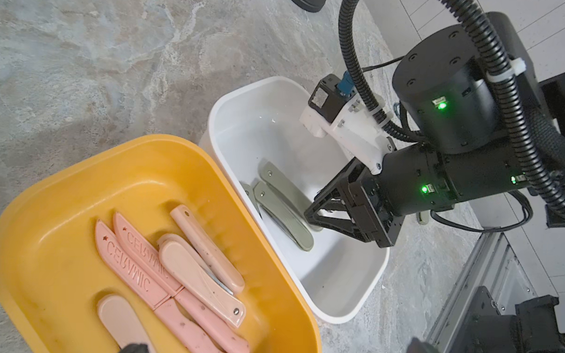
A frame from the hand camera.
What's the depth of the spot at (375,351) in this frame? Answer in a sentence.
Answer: Relative to the camera, the spot at (375,351) sits at a depth of 0.394 m.
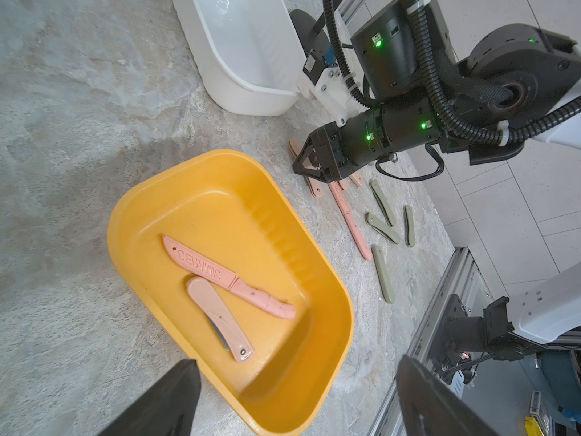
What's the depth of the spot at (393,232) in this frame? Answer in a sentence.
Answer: Relative to the camera, the spot at (393,232) sits at a depth of 0.486 m.
